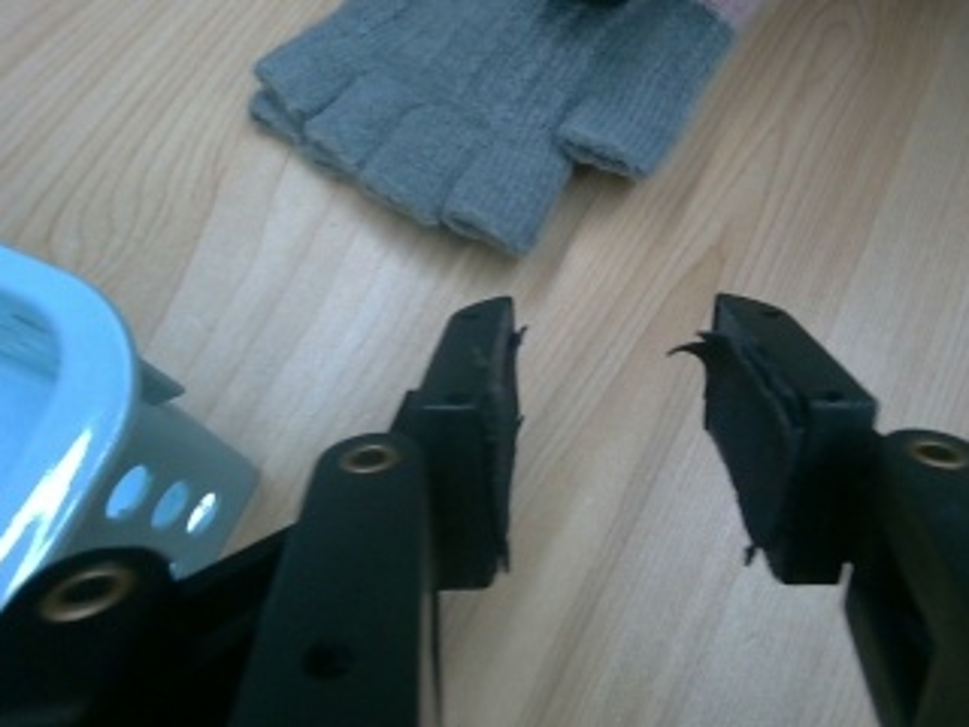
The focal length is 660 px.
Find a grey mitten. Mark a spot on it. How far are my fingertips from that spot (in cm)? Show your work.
Where the fingertips would meet: at (628, 375), depth ~ 11.2 cm
Grey mitten: at (446, 98), depth ~ 19.5 cm
Forward = object depth - fingertip depth = 19.5 - 11.2 = 8.3 cm
Right of the fingertips ~ -4.6 cm
Down from the fingertips ~ -8.1 cm
Distance = sqrt(forward**2 + right**2 + down**2) = sqrt(8.3**2 + (-4.6)**2 + (-8.1)**2) = 12.5 cm
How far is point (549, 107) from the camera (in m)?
0.196
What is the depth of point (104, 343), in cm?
8.3
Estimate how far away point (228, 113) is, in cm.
19.6
